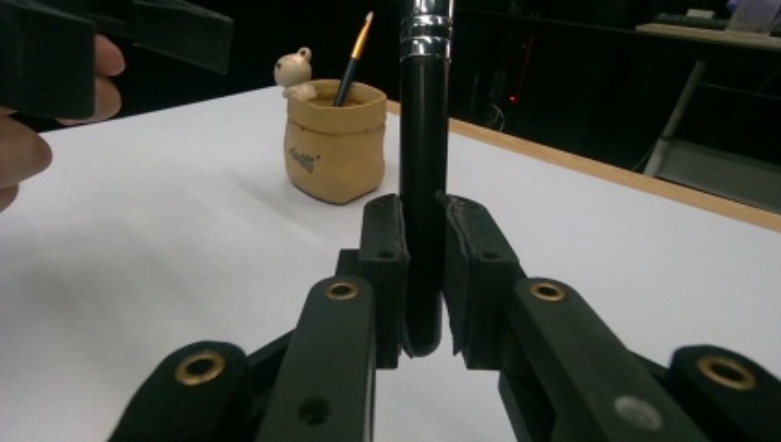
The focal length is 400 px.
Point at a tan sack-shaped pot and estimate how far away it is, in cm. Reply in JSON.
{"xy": [334, 135], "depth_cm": 28.4}
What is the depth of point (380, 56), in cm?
144.1
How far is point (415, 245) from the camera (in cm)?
9.1
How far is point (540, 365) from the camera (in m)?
0.057
